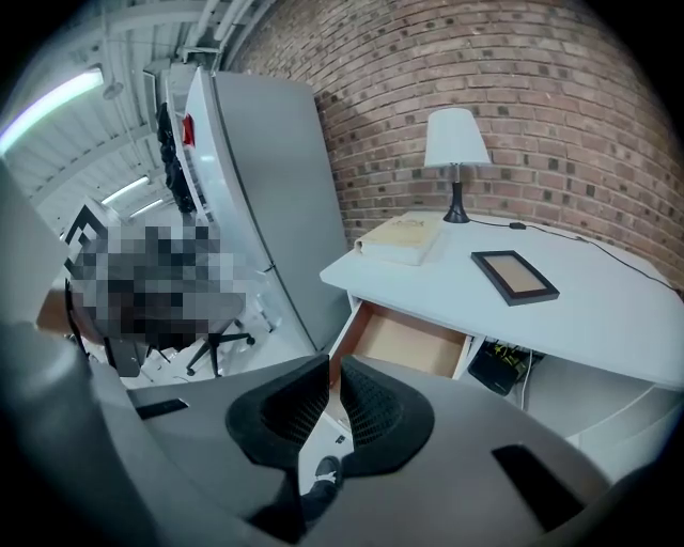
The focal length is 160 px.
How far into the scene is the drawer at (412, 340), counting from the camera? 41.5 cm
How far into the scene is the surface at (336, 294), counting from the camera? 100.1 cm
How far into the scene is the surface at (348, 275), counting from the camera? 34.5 cm
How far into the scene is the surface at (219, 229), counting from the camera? 78.2 cm
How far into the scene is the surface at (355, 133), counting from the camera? 63.7 cm
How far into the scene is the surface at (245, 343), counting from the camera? 118.2 cm
